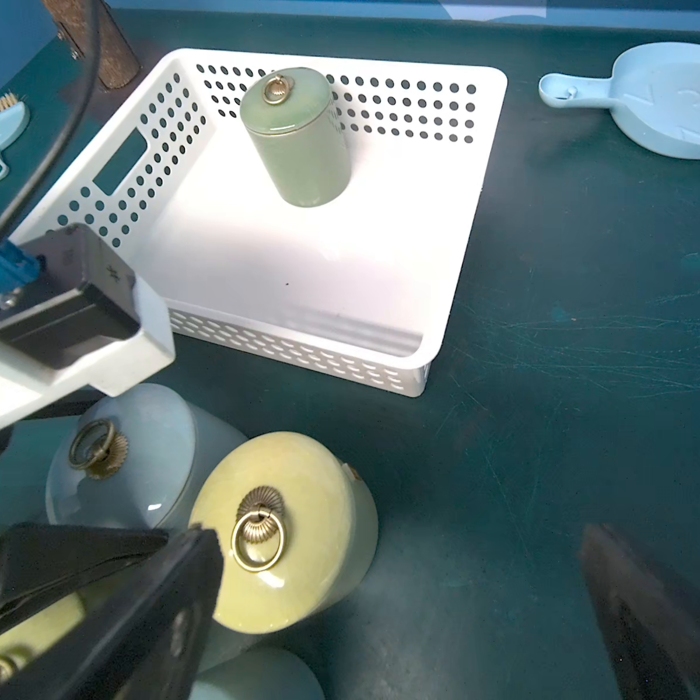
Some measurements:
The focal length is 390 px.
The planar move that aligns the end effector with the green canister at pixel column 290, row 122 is 8.7 centimetres to the left and 8.9 centimetres up.
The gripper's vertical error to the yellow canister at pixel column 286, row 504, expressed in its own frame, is 6.2 centimetres down.
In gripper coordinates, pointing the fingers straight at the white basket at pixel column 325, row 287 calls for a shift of 6.3 centimetres to the left and 3.4 centimetres down.
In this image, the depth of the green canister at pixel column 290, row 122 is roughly 32.1 centimetres.
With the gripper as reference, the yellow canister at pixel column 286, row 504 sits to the left.
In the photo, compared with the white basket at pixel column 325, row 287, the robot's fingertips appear lower.
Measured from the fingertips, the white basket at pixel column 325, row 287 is 27.9 centimetres away.
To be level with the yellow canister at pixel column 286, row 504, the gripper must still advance 7.0 centimetres.
